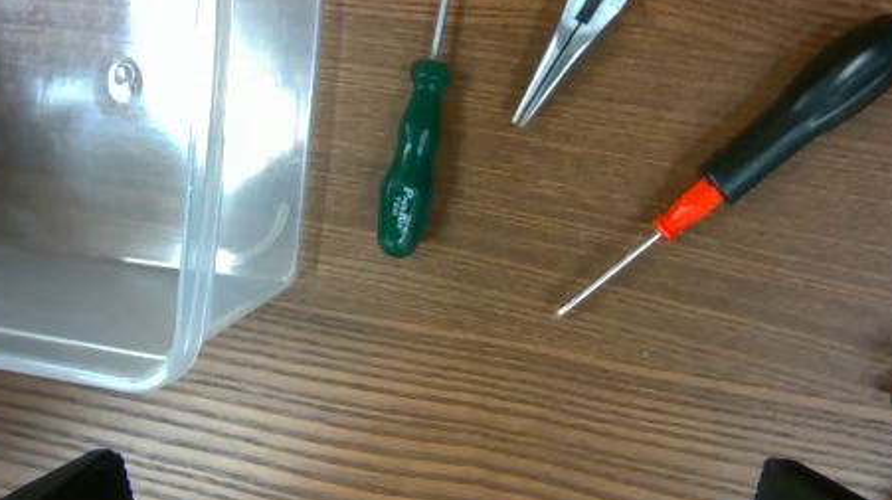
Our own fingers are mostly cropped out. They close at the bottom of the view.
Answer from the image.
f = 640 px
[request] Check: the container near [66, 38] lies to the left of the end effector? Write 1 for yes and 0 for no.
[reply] 1
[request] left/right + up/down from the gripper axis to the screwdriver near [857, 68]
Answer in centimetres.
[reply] Move 13.0 centimetres right and 4.0 centimetres up.
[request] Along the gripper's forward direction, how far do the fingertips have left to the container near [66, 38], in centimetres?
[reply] 21.3 centimetres from the fingertips.
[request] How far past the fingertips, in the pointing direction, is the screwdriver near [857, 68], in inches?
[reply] 5.3 inches.
